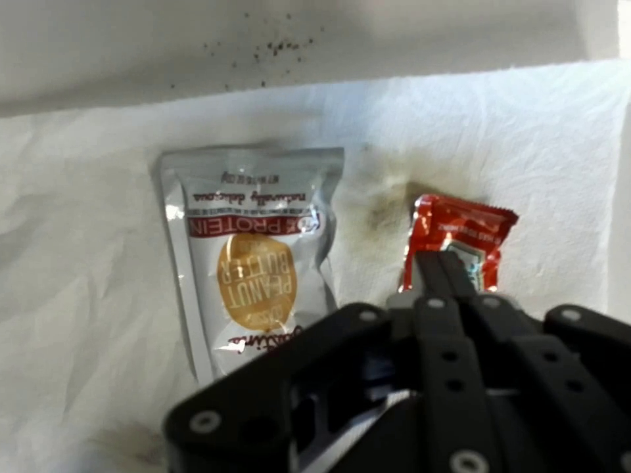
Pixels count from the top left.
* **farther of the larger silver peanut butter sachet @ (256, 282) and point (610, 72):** larger silver peanut butter sachet @ (256, 282)
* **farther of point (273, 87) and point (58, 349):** point (58, 349)
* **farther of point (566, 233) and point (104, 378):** point (104, 378)
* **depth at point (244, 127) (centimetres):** 18
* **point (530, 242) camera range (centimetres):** 19
